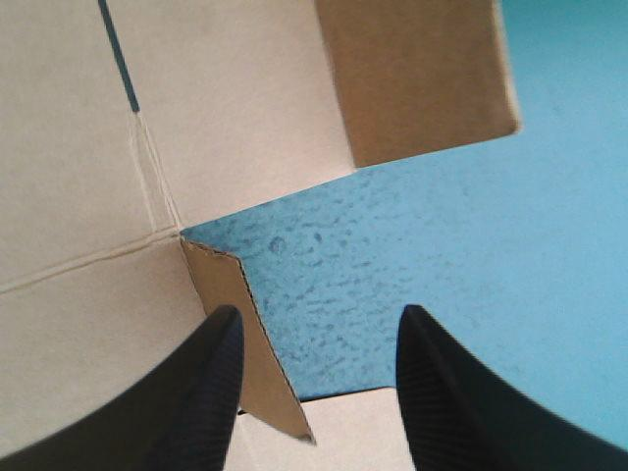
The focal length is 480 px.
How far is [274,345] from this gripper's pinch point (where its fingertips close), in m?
0.149

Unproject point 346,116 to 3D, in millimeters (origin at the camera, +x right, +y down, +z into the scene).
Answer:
(19, -53, 266)

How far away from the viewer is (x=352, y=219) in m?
0.273

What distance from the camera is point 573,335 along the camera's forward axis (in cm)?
33.3

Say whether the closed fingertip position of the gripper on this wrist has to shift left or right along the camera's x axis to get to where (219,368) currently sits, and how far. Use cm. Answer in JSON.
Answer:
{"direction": "left", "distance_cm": 2.0}

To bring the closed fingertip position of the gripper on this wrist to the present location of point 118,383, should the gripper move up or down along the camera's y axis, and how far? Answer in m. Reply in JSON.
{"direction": "down", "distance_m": 0.051}

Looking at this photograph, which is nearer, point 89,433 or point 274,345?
point 89,433

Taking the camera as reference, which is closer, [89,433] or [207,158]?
[89,433]

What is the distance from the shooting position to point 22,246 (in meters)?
0.220

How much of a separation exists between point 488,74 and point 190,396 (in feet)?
0.588

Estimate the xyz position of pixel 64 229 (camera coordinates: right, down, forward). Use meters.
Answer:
(-0.114, 0.008, 0.225)

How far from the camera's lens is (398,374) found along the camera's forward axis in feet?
0.387

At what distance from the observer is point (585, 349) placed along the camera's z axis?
338mm

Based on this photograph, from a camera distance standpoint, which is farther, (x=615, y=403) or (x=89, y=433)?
(x=615, y=403)

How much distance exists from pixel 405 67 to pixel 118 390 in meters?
0.209

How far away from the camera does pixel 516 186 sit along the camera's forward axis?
12.10 inches

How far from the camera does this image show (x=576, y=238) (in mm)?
328

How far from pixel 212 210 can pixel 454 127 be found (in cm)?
12.4

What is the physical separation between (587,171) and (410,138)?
159 millimetres

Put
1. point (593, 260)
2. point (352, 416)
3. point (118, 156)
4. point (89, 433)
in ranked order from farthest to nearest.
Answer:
point (593, 260)
point (352, 416)
point (118, 156)
point (89, 433)

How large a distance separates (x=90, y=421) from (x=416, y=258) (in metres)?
0.237

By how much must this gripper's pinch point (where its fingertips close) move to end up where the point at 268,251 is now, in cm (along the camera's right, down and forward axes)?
(-2.5, -1.1, 13.6)

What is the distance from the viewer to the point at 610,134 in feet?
1.085

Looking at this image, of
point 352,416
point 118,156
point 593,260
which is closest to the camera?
point 118,156

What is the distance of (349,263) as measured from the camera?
0.275 meters

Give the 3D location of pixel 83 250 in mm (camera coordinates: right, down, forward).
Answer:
(-107, 18, 228)

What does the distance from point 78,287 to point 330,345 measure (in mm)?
135
